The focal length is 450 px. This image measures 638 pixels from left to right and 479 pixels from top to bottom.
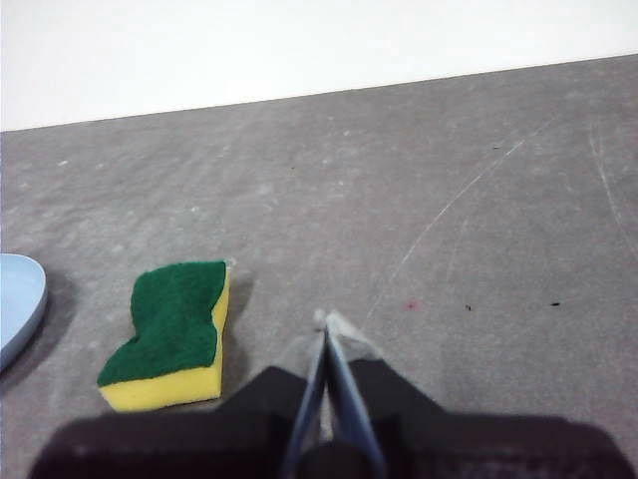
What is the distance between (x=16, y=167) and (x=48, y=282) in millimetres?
385

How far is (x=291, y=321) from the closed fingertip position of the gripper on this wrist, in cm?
18.2

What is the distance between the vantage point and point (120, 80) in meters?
0.786

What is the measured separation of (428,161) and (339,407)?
0.415 metres

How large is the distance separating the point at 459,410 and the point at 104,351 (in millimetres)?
239

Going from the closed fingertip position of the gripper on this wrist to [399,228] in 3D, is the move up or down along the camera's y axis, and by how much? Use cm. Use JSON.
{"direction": "up", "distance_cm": 3.5}

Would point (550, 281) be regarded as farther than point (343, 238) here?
No

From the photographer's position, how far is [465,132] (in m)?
0.532

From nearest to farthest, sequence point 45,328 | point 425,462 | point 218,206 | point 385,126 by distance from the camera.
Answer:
point 425,462 → point 45,328 → point 218,206 → point 385,126

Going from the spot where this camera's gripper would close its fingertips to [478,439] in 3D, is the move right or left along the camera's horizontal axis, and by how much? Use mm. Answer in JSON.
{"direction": "right", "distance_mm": 18}

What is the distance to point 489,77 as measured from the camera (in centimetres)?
68.7

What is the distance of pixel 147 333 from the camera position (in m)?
0.281

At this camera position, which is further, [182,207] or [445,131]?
[445,131]

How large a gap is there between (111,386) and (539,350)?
0.242 meters

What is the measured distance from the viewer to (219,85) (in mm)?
770

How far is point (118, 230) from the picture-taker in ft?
1.530

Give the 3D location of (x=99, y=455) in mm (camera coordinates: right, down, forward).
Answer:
(-26, 25, 52)

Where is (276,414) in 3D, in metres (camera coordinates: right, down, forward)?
(-0.007, 0.025, 0.064)

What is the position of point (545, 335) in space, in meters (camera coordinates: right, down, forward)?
(0.130, 0.058, 0.269)

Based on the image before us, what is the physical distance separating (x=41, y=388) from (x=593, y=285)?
1.208 ft

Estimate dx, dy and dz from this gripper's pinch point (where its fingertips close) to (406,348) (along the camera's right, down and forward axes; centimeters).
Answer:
(4.9, 4.2, 14.3)

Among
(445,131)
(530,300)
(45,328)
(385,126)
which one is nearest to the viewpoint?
(530,300)

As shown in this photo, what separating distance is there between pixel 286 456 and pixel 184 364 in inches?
7.59

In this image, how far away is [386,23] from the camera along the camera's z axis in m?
0.686

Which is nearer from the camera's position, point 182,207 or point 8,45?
point 182,207

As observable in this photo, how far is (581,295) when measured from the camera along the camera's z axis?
0.952 ft

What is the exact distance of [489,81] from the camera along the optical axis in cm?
67.3
